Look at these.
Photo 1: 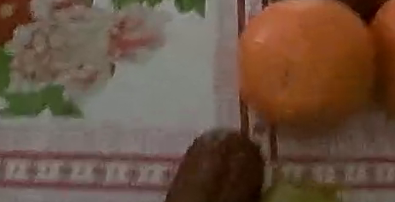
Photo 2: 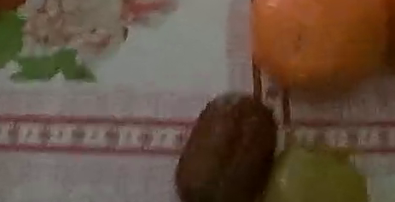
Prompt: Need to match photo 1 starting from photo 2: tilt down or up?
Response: up

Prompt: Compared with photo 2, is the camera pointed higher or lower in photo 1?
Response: higher

